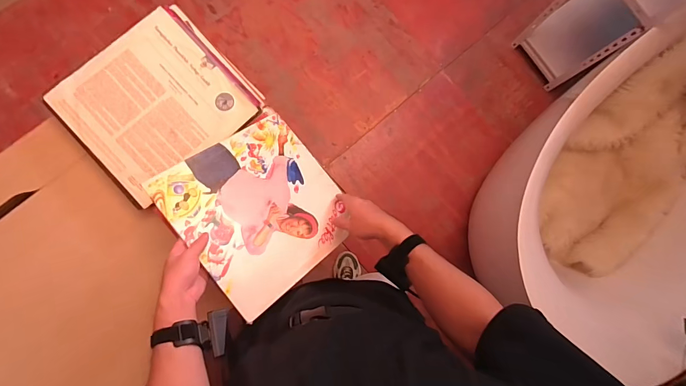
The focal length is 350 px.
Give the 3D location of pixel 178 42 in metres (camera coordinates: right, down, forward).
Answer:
(-0.362, -0.331, 0.772)

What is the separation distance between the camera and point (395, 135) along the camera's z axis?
5.442ft

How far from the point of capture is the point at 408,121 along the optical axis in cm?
166.6

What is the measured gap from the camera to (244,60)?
1.607 m

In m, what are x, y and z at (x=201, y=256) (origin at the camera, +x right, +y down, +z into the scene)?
(-0.250, 0.112, 0.620)

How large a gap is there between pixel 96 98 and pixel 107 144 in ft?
0.347

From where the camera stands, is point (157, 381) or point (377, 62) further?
point (377, 62)

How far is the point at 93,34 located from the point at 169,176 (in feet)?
4.645

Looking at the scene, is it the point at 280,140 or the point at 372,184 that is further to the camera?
the point at 372,184

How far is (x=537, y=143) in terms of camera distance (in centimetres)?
114.3

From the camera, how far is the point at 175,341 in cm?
50.0

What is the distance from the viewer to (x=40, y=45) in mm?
1573

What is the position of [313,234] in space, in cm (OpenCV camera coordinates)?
(-6.1, 8.5, 71.6)

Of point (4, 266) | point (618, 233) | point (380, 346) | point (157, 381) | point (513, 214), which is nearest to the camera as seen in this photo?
point (380, 346)

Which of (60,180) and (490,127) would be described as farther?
(490,127)

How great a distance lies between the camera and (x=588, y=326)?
1062 millimetres

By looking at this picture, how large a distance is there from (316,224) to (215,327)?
0.272 metres

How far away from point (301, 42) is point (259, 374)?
1.583 meters

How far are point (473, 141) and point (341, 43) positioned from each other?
77.3 centimetres

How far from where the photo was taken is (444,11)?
5.484 feet

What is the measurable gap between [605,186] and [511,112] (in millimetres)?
507

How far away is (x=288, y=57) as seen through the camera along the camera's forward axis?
1646mm

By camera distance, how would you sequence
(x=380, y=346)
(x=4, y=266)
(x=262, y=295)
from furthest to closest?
(x=4, y=266)
(x=262, y=295)
(x=380, y=346)
